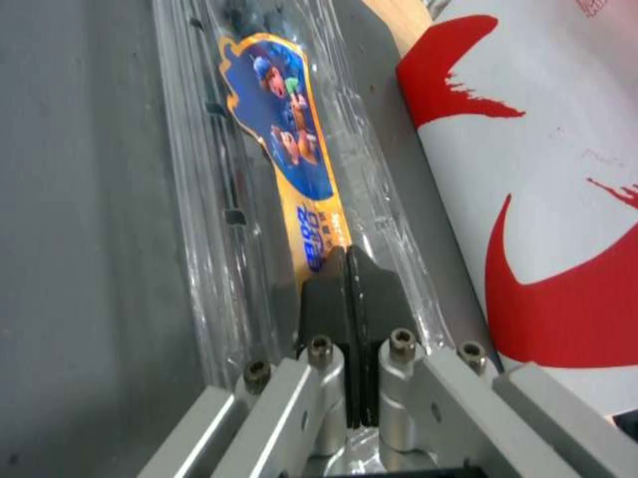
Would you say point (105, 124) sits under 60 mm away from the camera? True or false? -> false
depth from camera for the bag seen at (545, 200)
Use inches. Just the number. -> 9.1
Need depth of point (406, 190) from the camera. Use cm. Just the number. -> 25.7
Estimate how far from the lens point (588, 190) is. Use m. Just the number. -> 0.213
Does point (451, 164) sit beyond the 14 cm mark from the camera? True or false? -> true
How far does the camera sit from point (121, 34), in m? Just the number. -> 0.136
